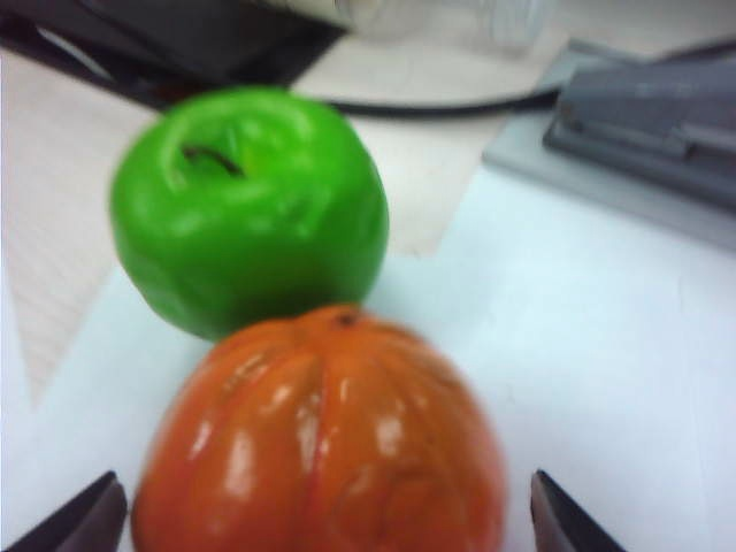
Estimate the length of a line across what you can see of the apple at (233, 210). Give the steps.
Physical size ≈ 7.7 cm
Endpoints: (115, 243), (377, 172)
Apparent size = √((377 − 115)² + (243 − 172)²) = 271 px
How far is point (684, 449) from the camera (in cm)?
15.3
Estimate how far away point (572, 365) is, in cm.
17.1
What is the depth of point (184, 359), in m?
0.19
